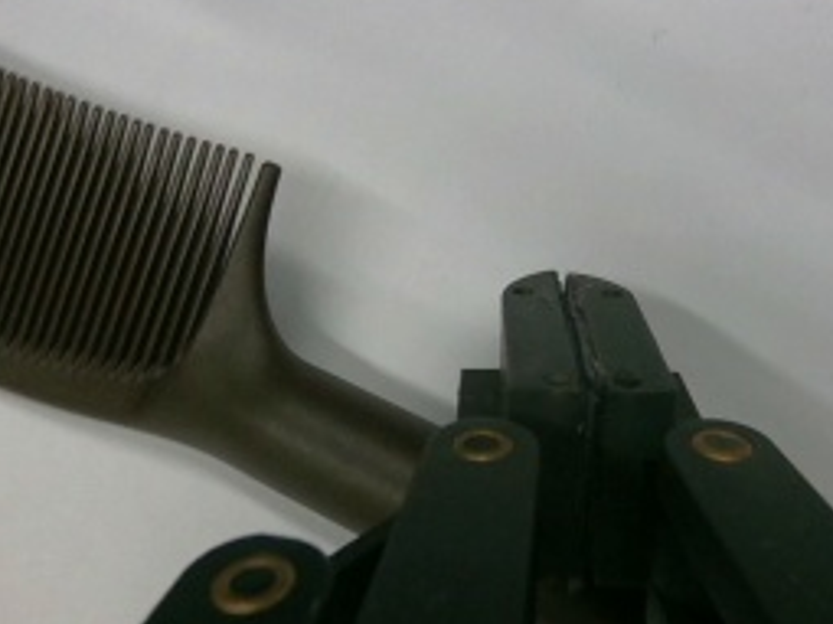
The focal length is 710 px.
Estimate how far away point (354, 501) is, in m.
0.093
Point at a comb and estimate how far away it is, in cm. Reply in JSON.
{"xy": [37, 233], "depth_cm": 10.9}
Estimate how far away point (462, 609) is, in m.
0.048
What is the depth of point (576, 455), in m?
0.072
